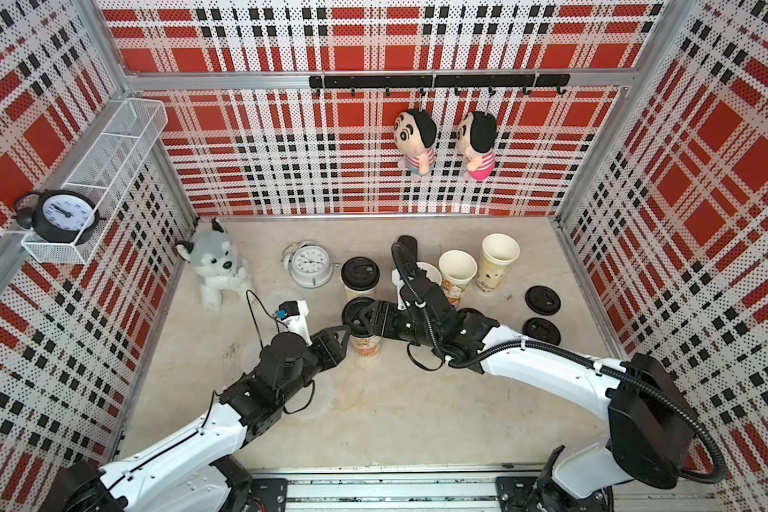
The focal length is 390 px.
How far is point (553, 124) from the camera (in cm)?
103.6
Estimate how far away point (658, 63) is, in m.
0.872
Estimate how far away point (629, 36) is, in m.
0.862
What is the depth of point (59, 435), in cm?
73.1
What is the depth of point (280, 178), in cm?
118.3
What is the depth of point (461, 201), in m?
1.268
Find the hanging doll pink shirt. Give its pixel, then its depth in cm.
(477, 138), 95.9 cm
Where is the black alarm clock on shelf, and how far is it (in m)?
(70, 218), 0.652 m
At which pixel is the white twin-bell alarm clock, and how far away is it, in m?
(308, 265), 1.070 m
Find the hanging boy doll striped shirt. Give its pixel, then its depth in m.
(416, 132), 0.925 m
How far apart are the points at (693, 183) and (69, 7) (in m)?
1.287
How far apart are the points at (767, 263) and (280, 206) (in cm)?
113.6
